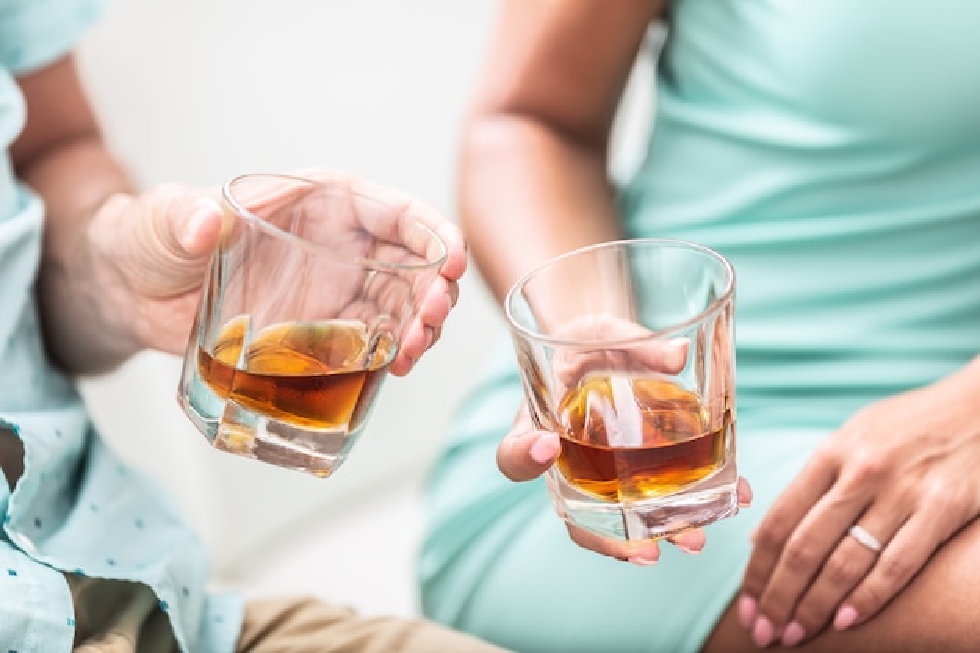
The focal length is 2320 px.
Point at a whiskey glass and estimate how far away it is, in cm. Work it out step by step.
Location: (302, 318)
Edges: (246, 456), (353, 190)
Span in pixels = √((353 - 246)² + (456 - 190)²) = 287 px
Real span ≈ 10.2 cm
Depth = focal length · real span / span in pixels = 2320 · 10.2 / 287 = 82.5 cm
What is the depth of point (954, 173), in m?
1.047
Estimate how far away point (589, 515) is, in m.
0.839
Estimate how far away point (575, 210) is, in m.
1.105
